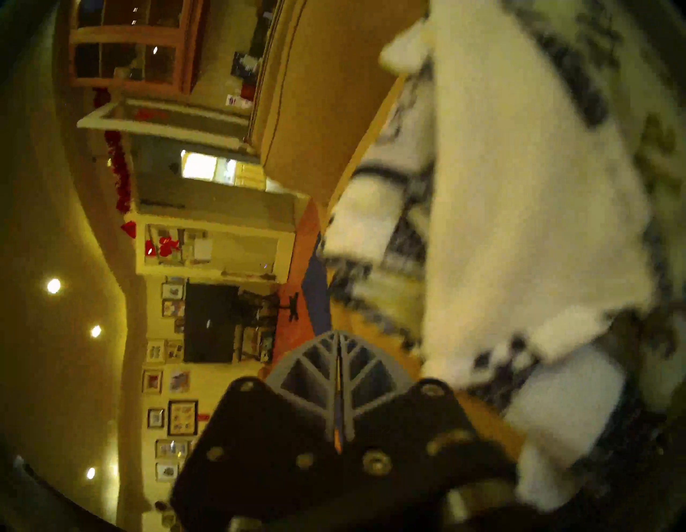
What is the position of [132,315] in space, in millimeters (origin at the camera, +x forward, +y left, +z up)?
(3731, 3250, -822)

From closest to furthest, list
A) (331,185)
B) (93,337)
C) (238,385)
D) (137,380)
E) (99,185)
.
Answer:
(238,385)
(331,185)
(99,185)
(93,337)
(137,380)

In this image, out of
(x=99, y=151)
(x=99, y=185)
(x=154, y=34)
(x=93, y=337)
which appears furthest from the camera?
(x=93, y=337)

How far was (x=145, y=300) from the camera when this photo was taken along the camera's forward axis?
4140 mm

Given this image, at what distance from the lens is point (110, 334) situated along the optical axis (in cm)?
340.1

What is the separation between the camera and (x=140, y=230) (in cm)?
298.7

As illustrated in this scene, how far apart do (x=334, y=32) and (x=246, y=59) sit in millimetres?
1558

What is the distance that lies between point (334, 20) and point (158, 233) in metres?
3.52

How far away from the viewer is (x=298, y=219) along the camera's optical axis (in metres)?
3.69

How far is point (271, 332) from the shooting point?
4477mm

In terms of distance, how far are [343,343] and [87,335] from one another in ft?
14.28

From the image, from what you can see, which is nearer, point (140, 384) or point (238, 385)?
point (238, 385)

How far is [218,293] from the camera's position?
161.42 inches

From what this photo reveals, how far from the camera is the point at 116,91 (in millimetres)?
1596

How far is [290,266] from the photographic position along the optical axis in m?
3.89

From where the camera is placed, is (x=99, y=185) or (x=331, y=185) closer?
(x=331, y=185)

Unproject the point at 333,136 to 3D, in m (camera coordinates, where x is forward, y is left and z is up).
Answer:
(0.667, 0.012, 0.333)

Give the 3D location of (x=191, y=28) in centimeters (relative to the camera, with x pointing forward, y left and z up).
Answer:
(130.8, 92.1, 148.1)

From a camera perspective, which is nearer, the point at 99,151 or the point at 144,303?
the point at 99,151

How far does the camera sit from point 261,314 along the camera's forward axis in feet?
14.30

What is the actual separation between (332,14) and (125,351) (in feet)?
15.84

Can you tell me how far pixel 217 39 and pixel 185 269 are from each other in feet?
8.85

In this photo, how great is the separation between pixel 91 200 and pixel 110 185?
10.93 inches
